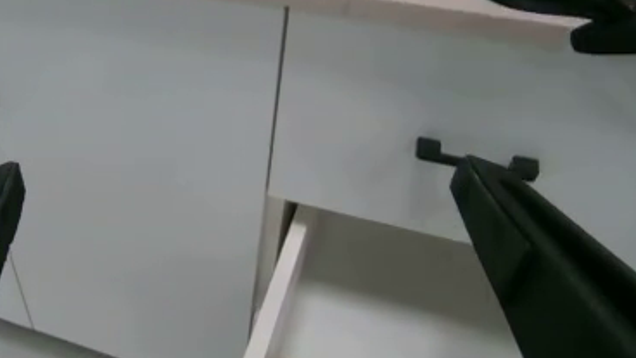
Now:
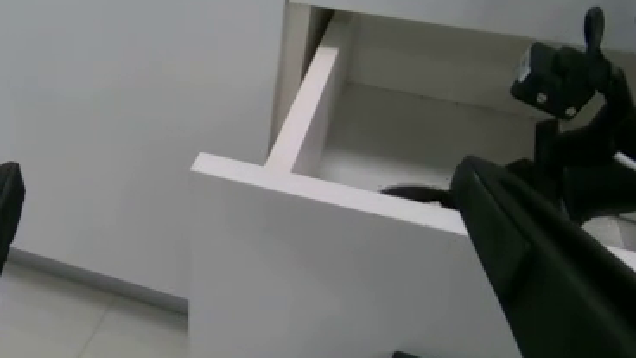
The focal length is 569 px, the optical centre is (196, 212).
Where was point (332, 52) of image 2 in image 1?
[302, 230]
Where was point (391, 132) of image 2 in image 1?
[355, 260]
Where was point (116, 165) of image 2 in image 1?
[130, 284]
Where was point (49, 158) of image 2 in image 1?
[74, 273]
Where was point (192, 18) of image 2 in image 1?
[194, 197]
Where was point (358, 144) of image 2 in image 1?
[328, 273]
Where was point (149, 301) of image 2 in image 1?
out of view
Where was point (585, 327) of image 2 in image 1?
on the gripper
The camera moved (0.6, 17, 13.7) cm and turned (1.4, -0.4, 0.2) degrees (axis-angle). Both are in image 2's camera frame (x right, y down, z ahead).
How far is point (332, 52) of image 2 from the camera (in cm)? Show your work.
In image 1: (302, 230)
Lens distortion: small
Without the rotation = (302, 230) rotated by (-1.4, 0.4, -0.2) degrees = (306, 244)
Disparity in y = 244 - 52 = 192 px
Pixels from centre = 244 - 212 = 32 px
Depth = (focal length * move down - pixels from centre * move ahead) / disparity = (569 * 17 - 32 * 13.7) / 192 = (9673 - 438.4) / 192 = 9234.6 / 192 = 48.1 cm
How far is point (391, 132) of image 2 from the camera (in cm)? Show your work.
In image 1: (355, 260)
Lens distortion: small
Without the rotation = (355, 260) rotated by (-1.4, 0.4, -0.2) degrees = (360, 274)
Disparity in y = 274 - 132 = 142 px
Pixels from centre = 274 - 212 = 62 px
Depth = (focal length * move down - pixels from centre * move ahead) / disparity = (569 * 17 - 62 * 13.7) / 142 = (9673 - 849.4) / 142 = 8823.6 / 142 = 62.1 cm
